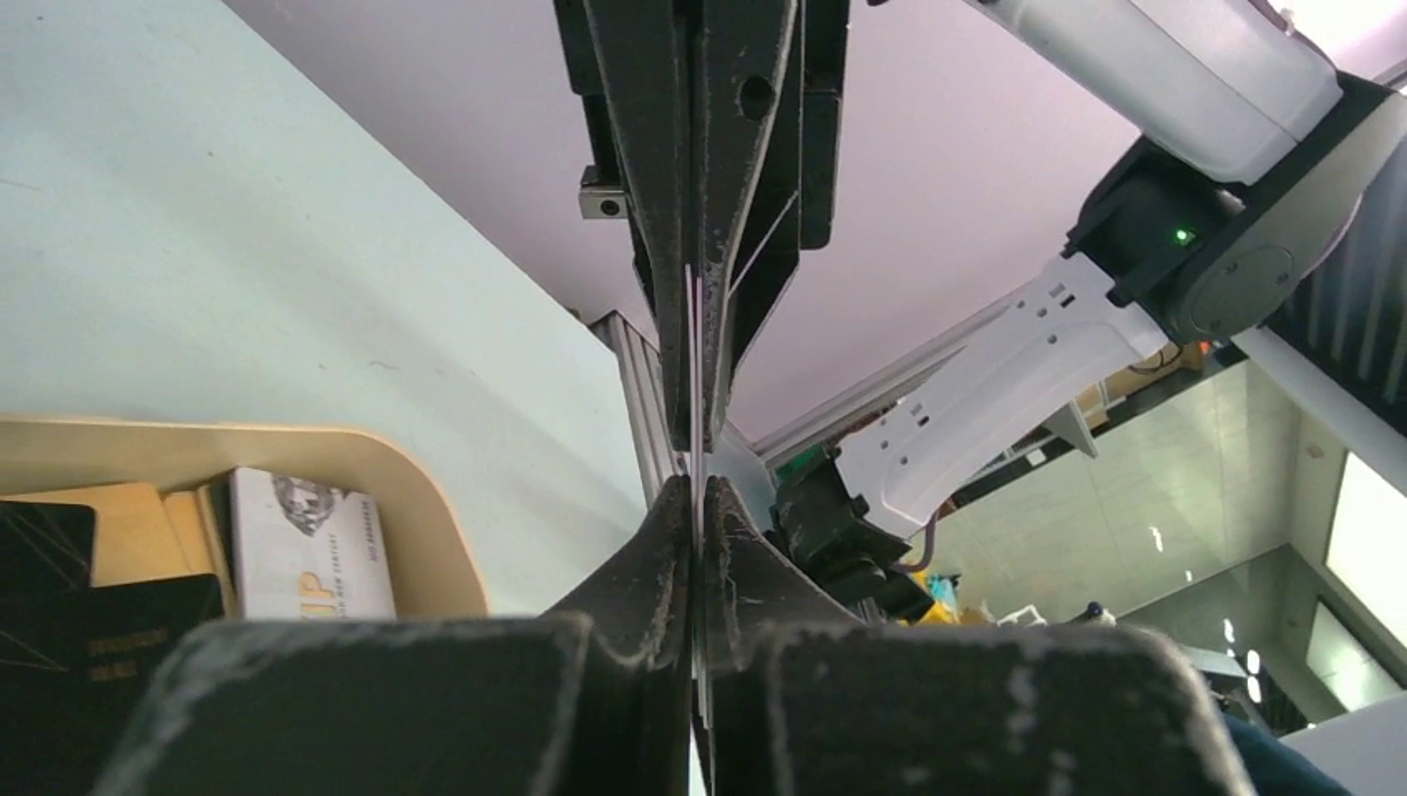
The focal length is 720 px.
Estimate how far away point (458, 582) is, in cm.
26.3
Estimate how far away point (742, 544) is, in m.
0.101
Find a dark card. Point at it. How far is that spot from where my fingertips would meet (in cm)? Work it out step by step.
Where the fingertips would meet: pixel (699, 485), depth ~ 14.9 cm
Dark card: pixel (45, 529), depth ~ 17.0 cm
Forward = object depth - fingertip depth = 17.0 - 14.9 = 2.1 cm
Right of the fingertips ~ -15.8 cm
Down from the fingertips ~ 1.3 cm
Distance = sqrt(forward**2 + right**2 + down**2) = sqrt(2.1**2 + (-15.8)**2 + 1.3**2) = 16.0 cm
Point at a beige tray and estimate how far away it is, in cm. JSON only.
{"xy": [60, 455], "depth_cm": 17.6}
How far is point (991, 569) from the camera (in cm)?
413.1
